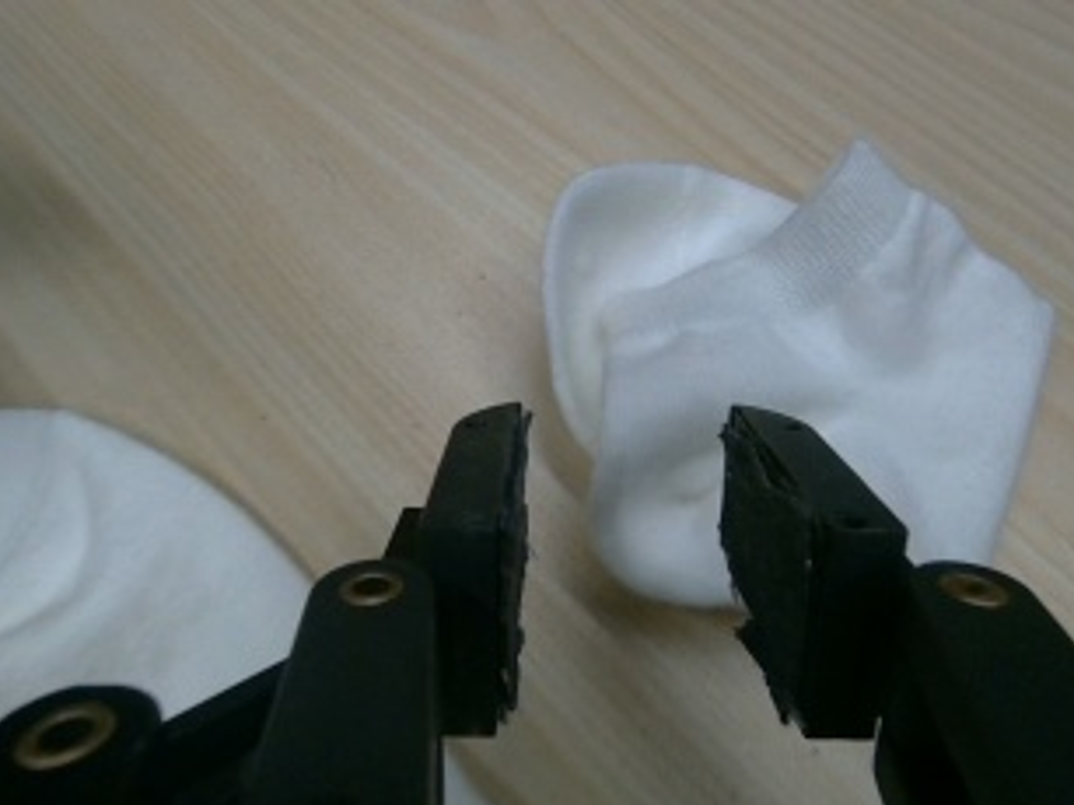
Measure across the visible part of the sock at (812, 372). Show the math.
Actual size ≈ 9.5 cm
Edges: (557, 395), (1048, 351)
Size in the image = √((1048 − 557)² + (395 − 351)²) = 493 px
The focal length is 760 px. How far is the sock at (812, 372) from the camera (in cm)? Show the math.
Depth = focal length × actual size ÷ size in the image = 760 × 9.5 ÷ 493 = 14.6 cm
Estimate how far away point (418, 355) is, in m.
0.152
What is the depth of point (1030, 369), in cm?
14.2
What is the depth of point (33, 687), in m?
0.121
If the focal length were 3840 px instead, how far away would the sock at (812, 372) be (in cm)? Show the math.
Depth = focal length × actual size ÷ size in the image = 3840 × 9.5 ÷ 493 = 74.0 cm
